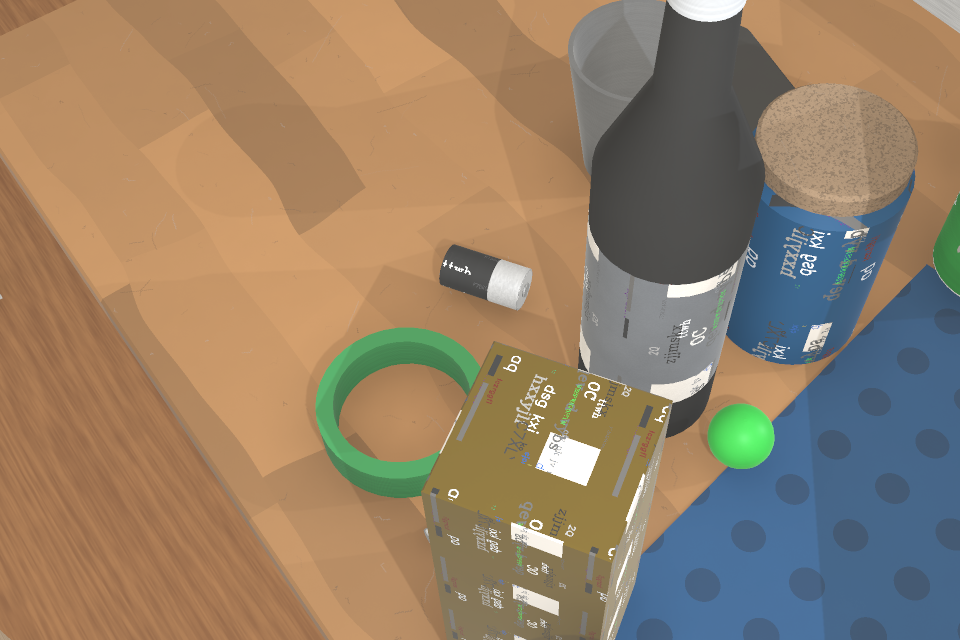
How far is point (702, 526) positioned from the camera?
62.3 cm

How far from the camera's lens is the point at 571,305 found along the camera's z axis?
705 mm

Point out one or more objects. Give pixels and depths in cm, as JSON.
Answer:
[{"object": "box", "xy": [542, 501], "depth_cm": 42.5}, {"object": "ball", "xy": [740, 436], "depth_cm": 61.4}]

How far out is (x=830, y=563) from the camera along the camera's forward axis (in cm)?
60.9

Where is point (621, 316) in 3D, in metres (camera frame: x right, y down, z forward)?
(0.068, -0.002, 0.563)

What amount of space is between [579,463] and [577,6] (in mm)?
502

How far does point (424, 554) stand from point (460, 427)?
7.79 inches

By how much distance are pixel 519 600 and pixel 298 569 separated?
0.178 meters

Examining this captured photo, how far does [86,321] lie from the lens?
173.0cm

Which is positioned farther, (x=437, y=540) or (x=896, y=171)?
(x=896, y=171)

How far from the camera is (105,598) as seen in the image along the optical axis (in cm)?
149.3

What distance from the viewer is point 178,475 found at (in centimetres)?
158.5

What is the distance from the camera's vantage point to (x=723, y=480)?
2.089ft

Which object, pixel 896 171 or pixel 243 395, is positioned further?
pixel 243 395

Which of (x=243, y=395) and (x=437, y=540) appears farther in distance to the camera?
(x=243, y=395)

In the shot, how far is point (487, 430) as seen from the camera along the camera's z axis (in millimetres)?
441

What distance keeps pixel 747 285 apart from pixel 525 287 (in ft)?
0.431

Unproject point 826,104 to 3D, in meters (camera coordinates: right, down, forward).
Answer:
(0.173, -0.107, 0.586)
